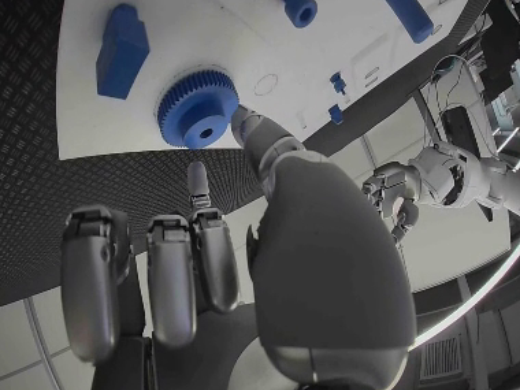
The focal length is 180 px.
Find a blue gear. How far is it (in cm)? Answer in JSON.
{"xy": [204, 111], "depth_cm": 11.2}
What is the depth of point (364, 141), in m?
1.27
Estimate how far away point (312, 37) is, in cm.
11.6
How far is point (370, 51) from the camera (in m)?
0.15
